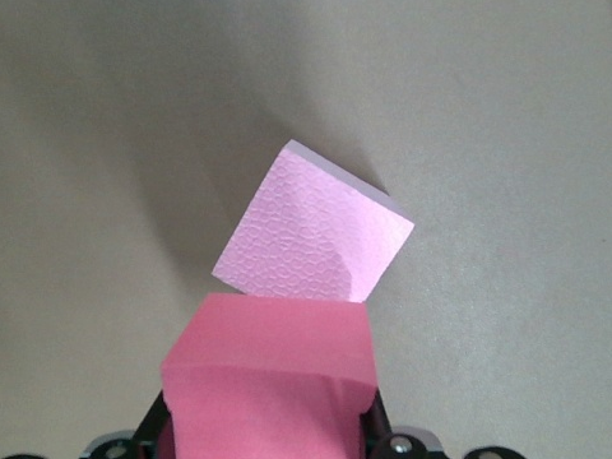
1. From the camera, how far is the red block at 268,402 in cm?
13.1 cm
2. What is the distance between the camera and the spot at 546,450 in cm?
27.8 cm
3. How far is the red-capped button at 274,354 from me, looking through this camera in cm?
not in view
